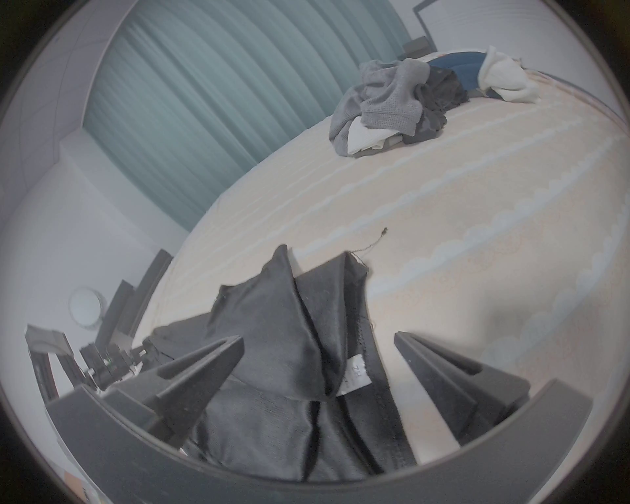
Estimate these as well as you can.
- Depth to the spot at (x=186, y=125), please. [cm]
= 111.4
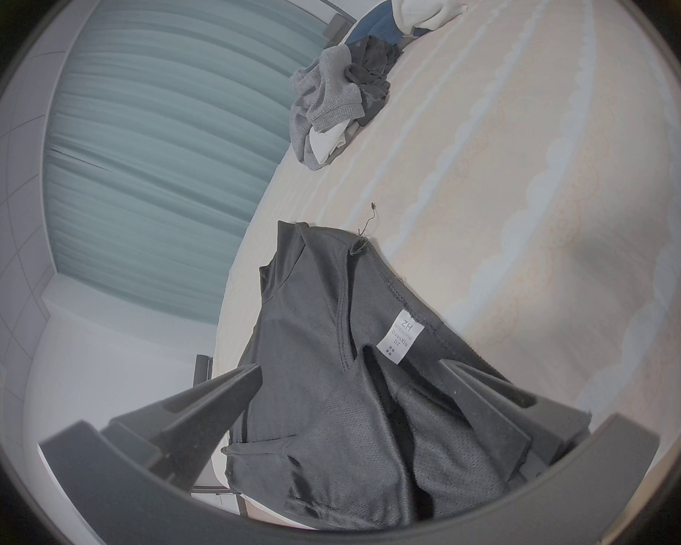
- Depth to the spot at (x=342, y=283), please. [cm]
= 17.9
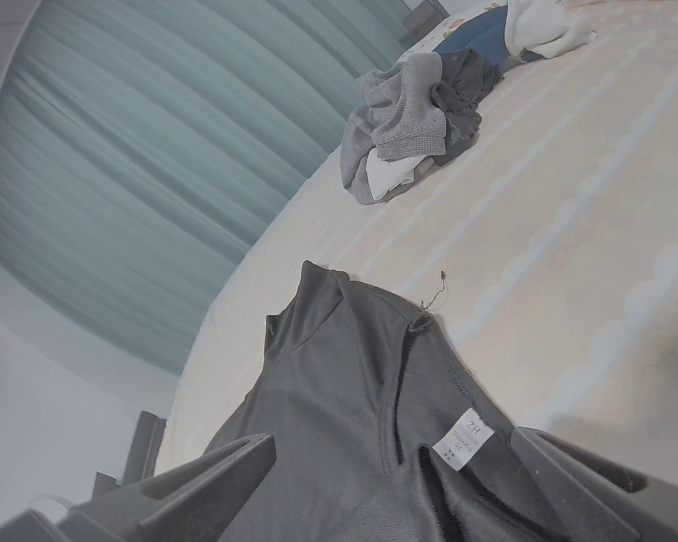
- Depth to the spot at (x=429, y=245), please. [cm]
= 23.4
